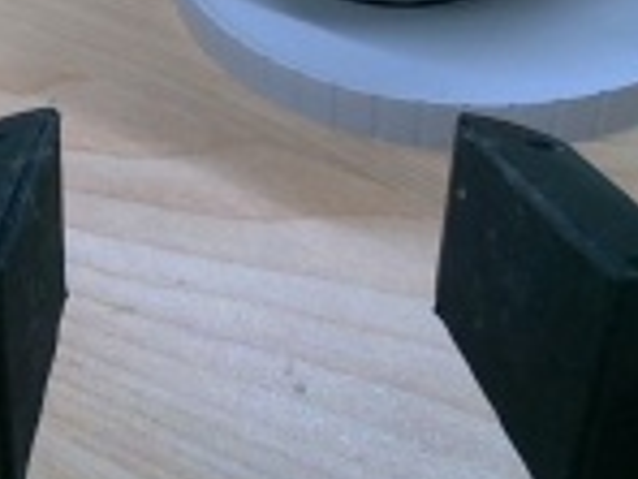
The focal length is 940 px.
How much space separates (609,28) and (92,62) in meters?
0.131

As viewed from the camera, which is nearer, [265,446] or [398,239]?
[265,446]

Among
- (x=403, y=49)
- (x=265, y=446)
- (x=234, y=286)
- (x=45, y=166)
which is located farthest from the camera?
(x=403, y=49)

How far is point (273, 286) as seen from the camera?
8.11 inches

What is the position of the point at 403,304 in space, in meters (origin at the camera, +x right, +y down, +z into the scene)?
(0.017, 0.013, 0.203)

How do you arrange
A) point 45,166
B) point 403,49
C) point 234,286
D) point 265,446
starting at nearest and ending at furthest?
point 45,166 < point 265,446 < point 234,286 < point 403,49

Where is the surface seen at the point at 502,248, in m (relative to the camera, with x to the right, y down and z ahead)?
(0.017, 0.001, 0.094)

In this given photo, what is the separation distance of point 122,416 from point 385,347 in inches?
2.17

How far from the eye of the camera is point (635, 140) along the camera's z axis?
0.228m

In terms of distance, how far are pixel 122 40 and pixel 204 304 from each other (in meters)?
0.089

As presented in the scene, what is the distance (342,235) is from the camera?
0.701 feet

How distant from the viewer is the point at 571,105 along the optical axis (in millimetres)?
218

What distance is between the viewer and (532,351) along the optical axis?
0.294ft

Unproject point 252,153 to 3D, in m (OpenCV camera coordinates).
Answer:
(-0.017, -0.021, 0.228)

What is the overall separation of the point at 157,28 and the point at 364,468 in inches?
5.32

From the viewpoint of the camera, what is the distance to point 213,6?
240 mm

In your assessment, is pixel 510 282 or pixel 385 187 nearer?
pixel 510 282

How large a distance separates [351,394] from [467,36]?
93mm

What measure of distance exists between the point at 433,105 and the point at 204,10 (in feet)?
0.214

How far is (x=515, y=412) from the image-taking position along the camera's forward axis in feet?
0.305

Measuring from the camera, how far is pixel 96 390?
19.3 cm

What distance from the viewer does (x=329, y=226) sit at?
0.707 feet

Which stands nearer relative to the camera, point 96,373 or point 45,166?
point 45,166
